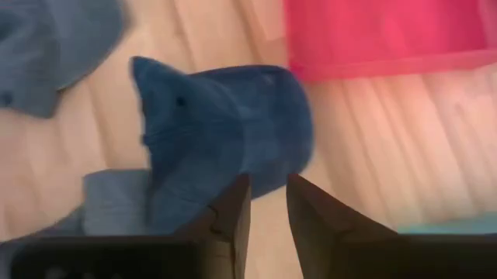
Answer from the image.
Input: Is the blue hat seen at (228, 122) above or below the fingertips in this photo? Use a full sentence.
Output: The blue hat seen at (228, 122) appears above the fingertips in the photo.
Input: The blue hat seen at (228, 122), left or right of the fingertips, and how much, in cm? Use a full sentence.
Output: Lining my fingers up with the blue hat seen at (228, 122) takes a sideways move of 3.0 cm to the left.
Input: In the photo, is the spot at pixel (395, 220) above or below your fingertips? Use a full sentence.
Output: In the photo, the spot at pixel (395, 220) is below the fingertips.
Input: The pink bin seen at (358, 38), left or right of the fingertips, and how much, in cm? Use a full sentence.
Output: Lining my fingers up with the pink bin seen at (358, 38) takes a sideways move of 12.5 cm to the right.
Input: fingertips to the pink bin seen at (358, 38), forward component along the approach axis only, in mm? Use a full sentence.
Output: To be level with the pink bin seen at (358, 38), the gripper must still advance 235 mm.
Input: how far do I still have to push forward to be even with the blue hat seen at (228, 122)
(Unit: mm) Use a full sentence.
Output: The along-axis distance from the fingertips to the blue hat seen at (228, 122) works out to 155 mm.
